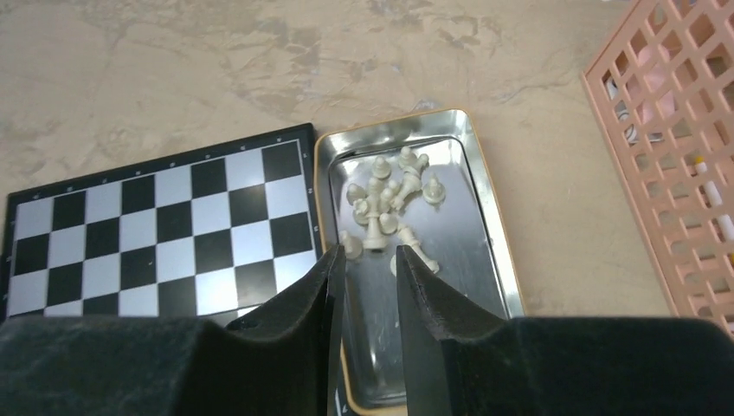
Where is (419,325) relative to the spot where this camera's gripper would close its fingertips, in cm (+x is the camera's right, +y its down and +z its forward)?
(1.1, 0.8, -7.3)

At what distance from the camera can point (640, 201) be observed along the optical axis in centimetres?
27.6

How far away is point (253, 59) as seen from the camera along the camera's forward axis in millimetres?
363

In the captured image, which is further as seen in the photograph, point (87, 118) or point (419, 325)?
point (87, 118)

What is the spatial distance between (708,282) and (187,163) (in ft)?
1.26

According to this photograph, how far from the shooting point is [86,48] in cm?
39.1

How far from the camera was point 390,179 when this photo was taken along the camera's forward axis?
307 millimetres

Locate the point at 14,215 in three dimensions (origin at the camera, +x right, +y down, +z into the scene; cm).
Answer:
(-31.2, 0.1, 32.3)

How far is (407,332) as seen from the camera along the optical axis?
0.334ft

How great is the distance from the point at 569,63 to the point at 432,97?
0.404 feet

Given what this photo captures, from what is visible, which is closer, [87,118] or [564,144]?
[564,144]

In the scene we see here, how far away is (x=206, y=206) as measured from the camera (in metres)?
0.30

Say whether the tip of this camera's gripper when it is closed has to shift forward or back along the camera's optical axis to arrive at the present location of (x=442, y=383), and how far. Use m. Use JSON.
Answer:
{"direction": "back", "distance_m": 0.096}

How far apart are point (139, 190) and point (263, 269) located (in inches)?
5.27

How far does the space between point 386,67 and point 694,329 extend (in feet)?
1.13

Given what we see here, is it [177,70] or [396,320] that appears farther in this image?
[177,70]

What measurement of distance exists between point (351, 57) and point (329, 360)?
316 millimetres

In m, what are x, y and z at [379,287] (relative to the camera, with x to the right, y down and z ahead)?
(0.004, 0.055, 0.285)

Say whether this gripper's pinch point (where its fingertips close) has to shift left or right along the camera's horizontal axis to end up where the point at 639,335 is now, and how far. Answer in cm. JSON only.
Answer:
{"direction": "right", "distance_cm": 2.5}

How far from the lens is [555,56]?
1.082 feet

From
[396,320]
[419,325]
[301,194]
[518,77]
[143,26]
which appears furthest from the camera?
[143,26]

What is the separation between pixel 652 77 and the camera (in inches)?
9.73

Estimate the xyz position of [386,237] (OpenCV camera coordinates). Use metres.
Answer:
(0.010, 0.018, 0.293)

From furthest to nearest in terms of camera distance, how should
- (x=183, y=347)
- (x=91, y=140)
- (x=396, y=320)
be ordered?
(x=91, y=140) > (x=396, y=320) > (x=183, y=347)

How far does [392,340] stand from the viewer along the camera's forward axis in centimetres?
27.3

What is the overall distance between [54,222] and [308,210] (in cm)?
22.2

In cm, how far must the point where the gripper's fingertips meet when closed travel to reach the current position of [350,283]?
14.4
